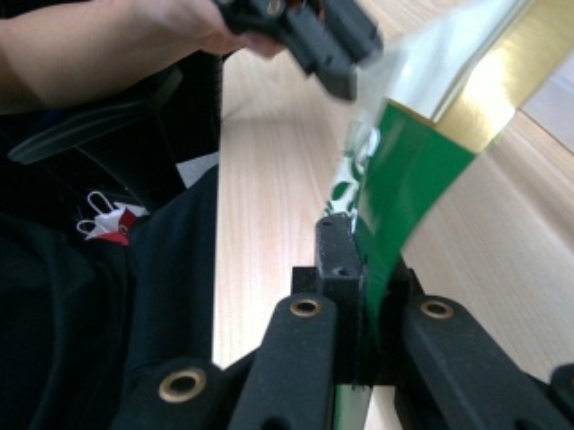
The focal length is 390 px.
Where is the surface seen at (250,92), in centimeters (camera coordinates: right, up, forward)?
(-3.9, 13.3, 42.4)

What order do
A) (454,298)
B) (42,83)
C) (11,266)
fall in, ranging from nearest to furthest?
(454,298) → (11,266) → (42,83)

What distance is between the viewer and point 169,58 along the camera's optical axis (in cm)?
36.7

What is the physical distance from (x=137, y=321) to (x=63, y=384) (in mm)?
59

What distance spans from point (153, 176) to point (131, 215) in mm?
849

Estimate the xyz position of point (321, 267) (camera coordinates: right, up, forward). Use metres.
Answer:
(0.007, -0.011, 0.081)

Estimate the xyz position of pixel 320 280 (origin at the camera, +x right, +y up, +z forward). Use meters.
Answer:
(0.007, -0.013, 0.079)

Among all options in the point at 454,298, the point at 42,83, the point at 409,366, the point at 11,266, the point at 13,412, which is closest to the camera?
the point at 409,366

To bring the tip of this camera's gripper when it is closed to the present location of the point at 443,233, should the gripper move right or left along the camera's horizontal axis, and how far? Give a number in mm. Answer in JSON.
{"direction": "right", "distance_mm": 67}

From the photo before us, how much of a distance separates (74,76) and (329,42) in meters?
0.32

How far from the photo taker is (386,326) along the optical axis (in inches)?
3.03

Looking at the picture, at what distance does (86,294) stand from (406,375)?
11.85 inches

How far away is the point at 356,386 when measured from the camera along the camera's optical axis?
7.9cm

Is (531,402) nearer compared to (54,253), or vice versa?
(531,402)

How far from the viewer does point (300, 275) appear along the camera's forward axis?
9.5cm

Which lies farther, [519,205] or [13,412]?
[13,412]

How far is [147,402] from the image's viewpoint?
0.172 ft

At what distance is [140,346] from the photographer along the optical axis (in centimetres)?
28.8

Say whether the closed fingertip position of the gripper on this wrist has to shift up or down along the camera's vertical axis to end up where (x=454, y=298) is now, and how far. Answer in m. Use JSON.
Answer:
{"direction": "down", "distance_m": 0.032}

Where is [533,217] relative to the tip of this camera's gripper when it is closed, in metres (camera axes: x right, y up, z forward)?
(0.104, 0.005, 0.070)

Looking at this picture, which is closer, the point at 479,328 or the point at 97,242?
the point at 479,328

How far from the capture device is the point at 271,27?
0.576ft

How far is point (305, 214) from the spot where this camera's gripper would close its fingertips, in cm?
15.0

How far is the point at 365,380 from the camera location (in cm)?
7.8

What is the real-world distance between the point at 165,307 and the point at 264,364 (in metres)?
0.27

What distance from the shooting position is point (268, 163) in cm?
32.1

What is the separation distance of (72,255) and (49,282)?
0.122ft
